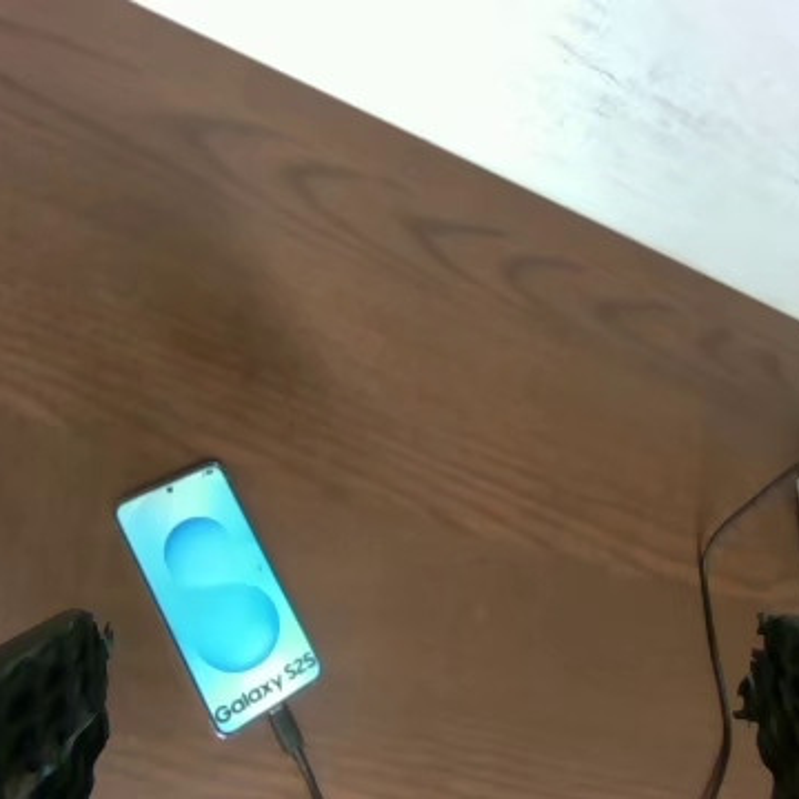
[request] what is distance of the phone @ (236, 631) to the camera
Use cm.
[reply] 41.9 cm
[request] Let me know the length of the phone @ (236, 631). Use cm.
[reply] 14.5 cm
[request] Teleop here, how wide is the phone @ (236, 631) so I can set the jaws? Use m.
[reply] 0.066 m
